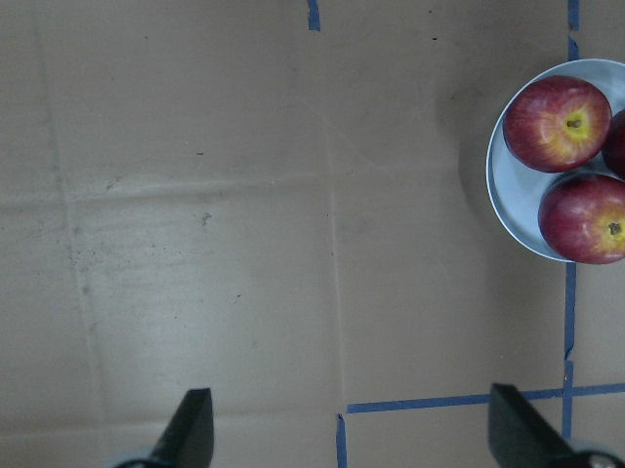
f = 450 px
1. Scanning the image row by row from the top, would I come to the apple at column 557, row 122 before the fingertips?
yes
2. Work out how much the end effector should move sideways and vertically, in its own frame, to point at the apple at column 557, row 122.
right 178 mm, up 123 mm
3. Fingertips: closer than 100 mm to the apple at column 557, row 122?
no
